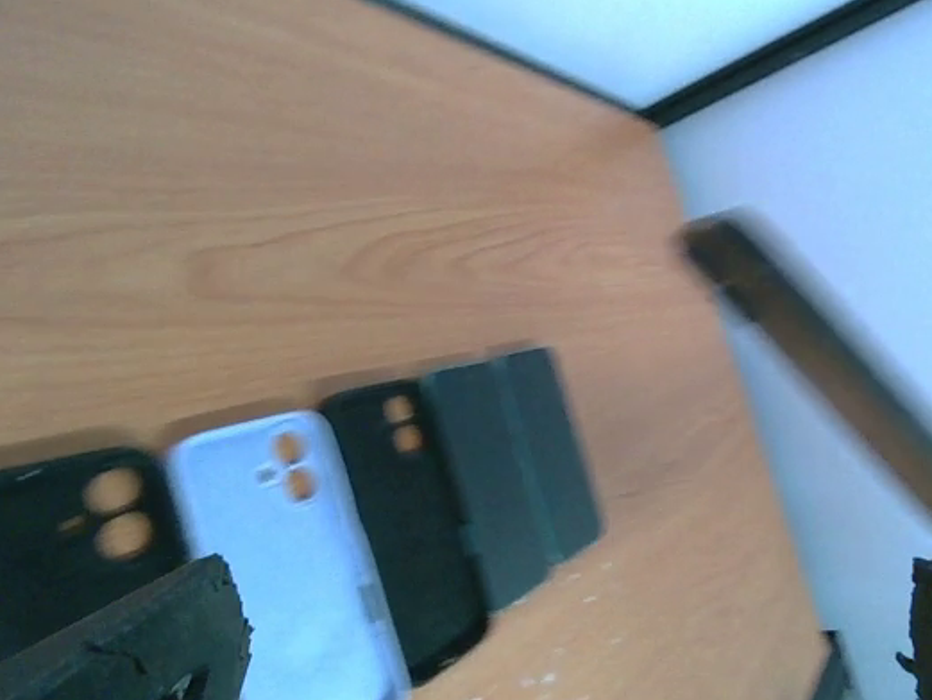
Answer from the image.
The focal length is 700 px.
Please report the distance between the lens and the phone case at (408, 500).
(1) 38 centimetres
(2) 78 centimetres
(3) 159 centimetres
1
Could you tell me how long the phone case at (408, 500) is in the real world?
(1) 30 centimetres
(2) 21 centimetres
(3) 15 centimetres
3
